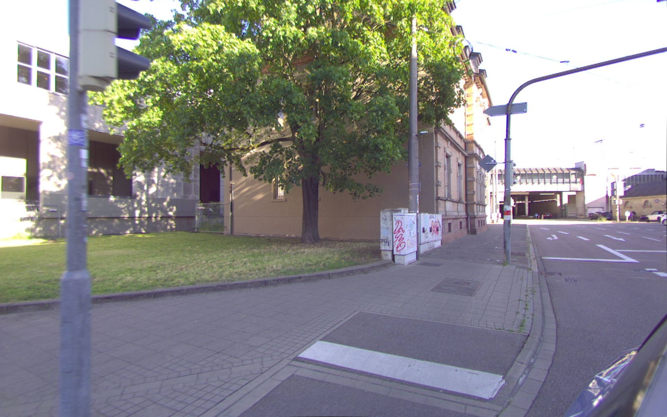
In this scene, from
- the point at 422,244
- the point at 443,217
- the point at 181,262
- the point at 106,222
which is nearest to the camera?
the point at 181,262

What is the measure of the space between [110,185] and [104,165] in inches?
57.6

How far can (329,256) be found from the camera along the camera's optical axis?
32.7ft

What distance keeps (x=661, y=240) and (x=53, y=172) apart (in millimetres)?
32147

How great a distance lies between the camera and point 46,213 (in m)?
19.3

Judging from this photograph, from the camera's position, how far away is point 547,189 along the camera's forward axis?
78426 mm

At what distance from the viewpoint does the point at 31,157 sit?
873 inches

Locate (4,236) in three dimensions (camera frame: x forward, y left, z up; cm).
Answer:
(1767, 1661, -159)

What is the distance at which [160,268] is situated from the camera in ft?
27.8

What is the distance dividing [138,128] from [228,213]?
1036 centimetres

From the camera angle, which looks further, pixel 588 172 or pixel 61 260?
pixel 588 172

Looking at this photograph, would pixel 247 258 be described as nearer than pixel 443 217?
Yes

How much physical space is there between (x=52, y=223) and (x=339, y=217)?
53.6 feet

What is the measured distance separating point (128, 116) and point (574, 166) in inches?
3248

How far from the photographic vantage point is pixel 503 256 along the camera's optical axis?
38.3 ft

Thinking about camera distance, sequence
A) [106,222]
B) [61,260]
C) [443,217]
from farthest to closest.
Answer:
[106,222] > [443,217] > [61,260]

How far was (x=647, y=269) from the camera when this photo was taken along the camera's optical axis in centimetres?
946

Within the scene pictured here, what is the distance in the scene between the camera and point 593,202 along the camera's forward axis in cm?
6920

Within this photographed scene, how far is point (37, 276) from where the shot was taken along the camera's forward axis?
7527mm

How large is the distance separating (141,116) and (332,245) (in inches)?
304

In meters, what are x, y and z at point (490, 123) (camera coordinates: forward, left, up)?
(33.87, -15.81, 7.62)

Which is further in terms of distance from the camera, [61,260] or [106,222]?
[106,222]

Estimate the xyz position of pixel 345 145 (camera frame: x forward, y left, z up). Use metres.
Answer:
(11.16, -0.55, 1.84)
